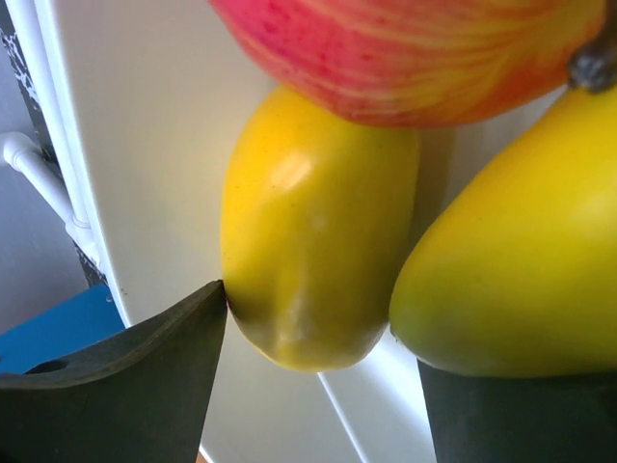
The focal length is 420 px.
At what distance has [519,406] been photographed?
0.214 feet

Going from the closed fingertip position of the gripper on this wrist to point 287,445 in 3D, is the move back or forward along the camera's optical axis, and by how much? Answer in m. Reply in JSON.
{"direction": "forward", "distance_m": 0.024}

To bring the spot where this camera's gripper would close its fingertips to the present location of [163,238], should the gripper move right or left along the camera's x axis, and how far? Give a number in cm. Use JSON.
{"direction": "left", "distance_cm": 5.2}

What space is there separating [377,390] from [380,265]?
10.3cm

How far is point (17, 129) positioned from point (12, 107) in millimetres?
26

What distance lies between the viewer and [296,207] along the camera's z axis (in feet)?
0.320

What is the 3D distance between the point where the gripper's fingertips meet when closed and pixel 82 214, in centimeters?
29.5

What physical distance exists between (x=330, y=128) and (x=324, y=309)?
50 millimetres

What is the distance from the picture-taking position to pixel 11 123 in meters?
0.467

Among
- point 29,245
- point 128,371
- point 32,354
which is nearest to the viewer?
point 128,371

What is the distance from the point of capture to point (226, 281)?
0.424ft

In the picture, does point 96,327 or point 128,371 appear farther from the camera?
point 96,327

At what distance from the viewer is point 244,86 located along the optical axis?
11.1 centimetres

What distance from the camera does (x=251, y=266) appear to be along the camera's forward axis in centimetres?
11.4

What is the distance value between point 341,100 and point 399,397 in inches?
6.08

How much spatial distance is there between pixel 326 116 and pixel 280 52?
2.4 cm

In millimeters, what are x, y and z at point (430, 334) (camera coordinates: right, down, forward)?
(23, 19, 77)

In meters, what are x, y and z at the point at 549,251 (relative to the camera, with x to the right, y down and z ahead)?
(0.032, 0.003, 0.054)

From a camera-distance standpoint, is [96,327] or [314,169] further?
[96,327]

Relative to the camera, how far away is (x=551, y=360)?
0.200ft

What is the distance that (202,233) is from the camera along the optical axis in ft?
0.485

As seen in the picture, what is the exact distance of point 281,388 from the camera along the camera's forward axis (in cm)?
18.2

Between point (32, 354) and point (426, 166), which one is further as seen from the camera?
point (32, 354)

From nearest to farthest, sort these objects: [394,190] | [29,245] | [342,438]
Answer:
[394,190] < [342,438] < [29,245]

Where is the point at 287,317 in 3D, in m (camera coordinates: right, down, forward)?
(-0.006, 0.025, 0.119)

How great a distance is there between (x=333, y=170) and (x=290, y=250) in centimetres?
2.4

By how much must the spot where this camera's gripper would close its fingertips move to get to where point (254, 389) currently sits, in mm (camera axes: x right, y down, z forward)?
(-26, 47, 29)
